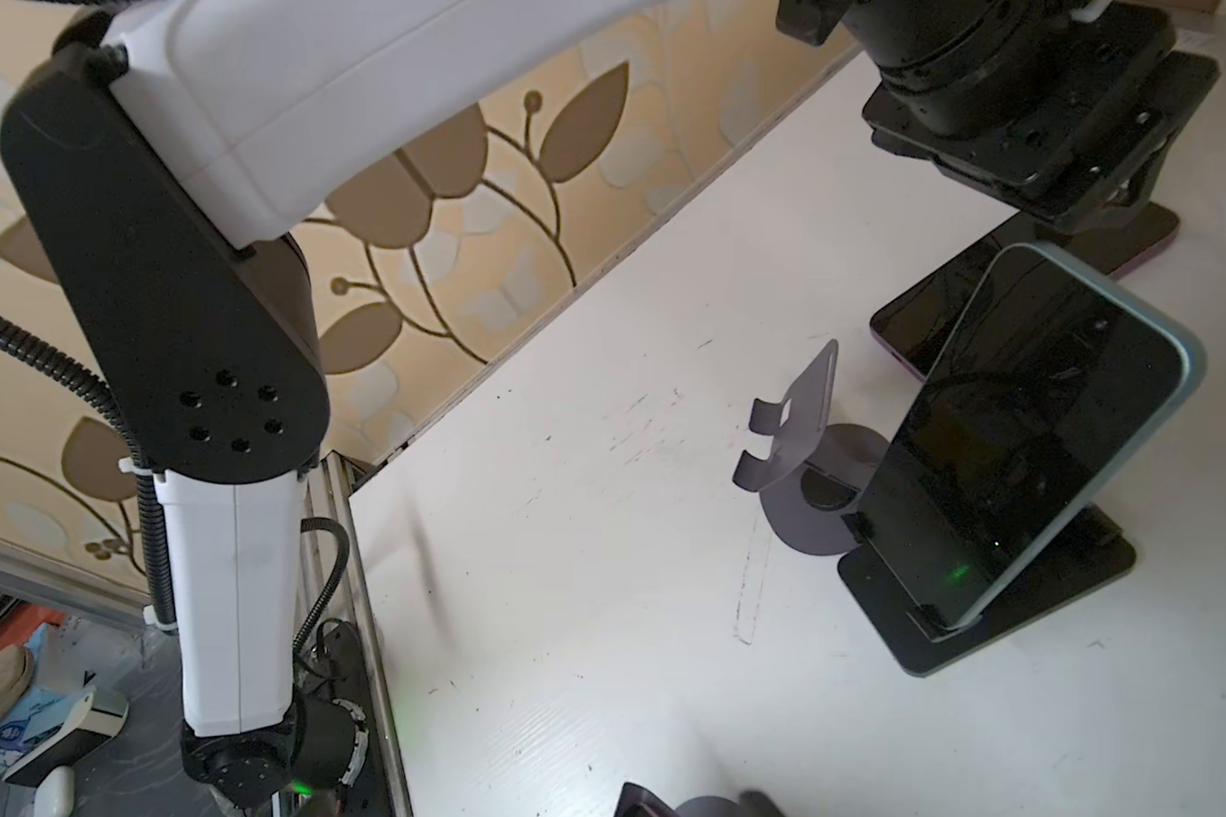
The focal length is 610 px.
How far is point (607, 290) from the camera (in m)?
0.556
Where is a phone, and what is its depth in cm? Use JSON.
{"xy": [1066, 368], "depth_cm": 20.2}
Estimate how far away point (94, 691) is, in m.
0.657
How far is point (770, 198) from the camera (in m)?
0.501
